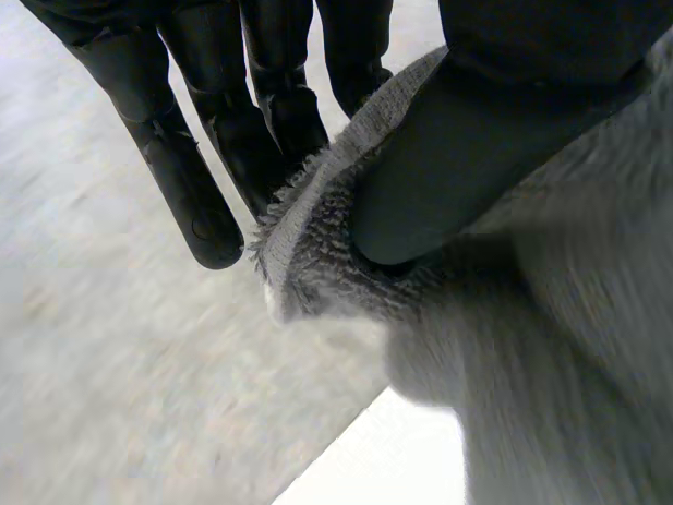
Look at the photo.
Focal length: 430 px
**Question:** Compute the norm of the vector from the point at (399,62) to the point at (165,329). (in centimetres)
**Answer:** 58.9 centimetres

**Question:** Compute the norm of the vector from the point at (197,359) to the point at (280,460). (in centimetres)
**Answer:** 18.8 centimetres

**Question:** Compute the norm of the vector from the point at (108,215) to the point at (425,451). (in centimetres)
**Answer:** 50.4 centimetres

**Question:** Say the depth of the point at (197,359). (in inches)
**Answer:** 23.3 inches

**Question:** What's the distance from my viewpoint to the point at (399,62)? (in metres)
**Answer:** 0.758 metres

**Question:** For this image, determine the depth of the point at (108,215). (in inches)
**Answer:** 22.7 inches

